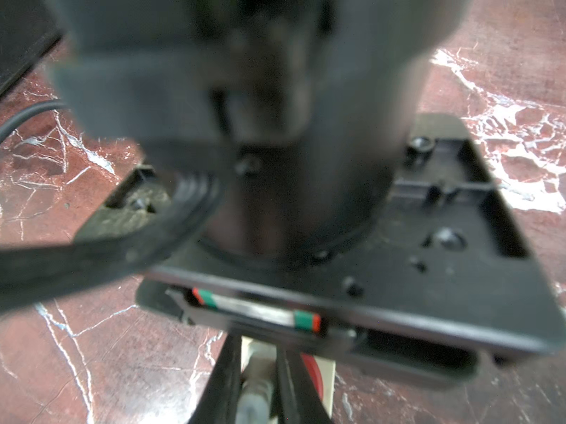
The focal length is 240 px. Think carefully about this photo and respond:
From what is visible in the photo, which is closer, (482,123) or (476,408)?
(476,408)

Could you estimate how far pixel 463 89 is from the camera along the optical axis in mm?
209

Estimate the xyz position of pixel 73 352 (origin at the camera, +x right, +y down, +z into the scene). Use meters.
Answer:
(-0.132, 0.082, 0.136)

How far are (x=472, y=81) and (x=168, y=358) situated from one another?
0.298 meters

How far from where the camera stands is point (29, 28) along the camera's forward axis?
20.5 centimetres

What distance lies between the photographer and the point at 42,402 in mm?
127

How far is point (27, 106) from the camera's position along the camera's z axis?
18.8 centimetres

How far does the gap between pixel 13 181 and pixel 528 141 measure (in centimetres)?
40.3

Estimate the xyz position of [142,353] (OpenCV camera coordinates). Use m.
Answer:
(-0.086, 0.081, 0.138)

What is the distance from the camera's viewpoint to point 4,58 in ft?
0.643

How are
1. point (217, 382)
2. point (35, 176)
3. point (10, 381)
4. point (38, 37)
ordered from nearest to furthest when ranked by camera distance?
1. point (217, 382)
2. point (10, 381)
3. point (35, 176)
4. point (38, 37)

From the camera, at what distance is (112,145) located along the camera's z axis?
7.40 inches

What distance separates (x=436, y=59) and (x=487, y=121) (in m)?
0.066

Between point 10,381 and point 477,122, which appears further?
point 477,122

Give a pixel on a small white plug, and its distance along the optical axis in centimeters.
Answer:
[256,389], 6.6 centimeters

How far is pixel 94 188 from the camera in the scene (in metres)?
0.175

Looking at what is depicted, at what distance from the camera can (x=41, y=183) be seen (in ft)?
0.575

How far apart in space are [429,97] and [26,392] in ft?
1.117
